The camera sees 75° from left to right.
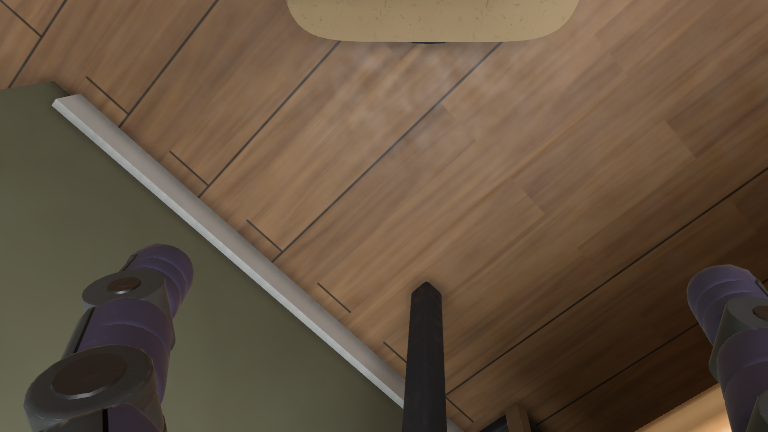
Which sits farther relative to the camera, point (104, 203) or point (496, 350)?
point (496, 350)

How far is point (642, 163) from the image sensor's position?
1.099m

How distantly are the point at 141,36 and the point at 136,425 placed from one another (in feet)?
3.967

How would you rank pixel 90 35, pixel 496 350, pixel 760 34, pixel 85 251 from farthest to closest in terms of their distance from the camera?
pixel 496 350 > pixel 90 35 > pixel 760 34 > pixel 85 251

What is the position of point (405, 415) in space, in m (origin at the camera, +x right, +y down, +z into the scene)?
(0.037, 0.345, 0.860)

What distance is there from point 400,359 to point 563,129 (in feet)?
2.364

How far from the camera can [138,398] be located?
8.2 centimetres

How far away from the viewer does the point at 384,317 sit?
1.301 metres

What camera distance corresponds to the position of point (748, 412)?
8.4 cm

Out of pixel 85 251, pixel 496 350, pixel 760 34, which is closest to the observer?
pixel 85 251

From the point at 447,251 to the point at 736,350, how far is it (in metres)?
1.124

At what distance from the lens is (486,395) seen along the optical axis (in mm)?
1364

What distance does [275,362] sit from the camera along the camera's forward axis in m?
1.064

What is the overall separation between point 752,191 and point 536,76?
550 mm

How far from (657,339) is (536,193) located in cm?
50.9

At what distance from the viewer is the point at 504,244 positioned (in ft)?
3.927

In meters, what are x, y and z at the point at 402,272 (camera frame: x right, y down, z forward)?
(0.046, 0.142, 1.248)

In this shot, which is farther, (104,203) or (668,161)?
(668,161)

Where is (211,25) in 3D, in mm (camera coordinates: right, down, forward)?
(-371, -410, 1071)

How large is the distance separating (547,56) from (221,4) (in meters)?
0.694

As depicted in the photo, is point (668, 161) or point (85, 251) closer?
point (85, 251)

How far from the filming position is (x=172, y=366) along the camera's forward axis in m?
0.865

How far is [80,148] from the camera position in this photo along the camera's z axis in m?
1.061
